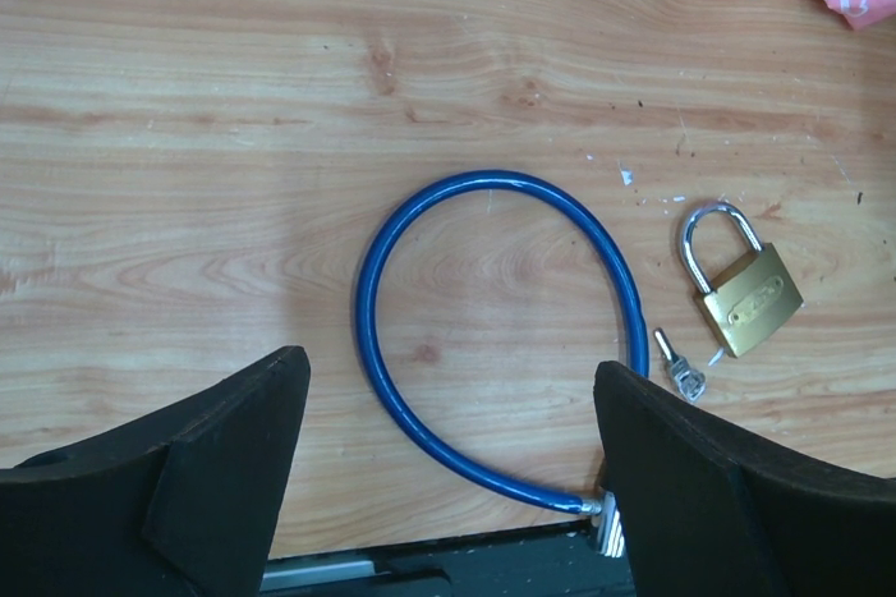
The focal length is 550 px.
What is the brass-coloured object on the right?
A padlock
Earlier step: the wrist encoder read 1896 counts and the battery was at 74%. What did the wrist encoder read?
1896 counts
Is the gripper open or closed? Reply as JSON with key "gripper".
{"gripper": "open"}
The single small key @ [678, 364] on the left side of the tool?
No.
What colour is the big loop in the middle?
The big loop is blue.
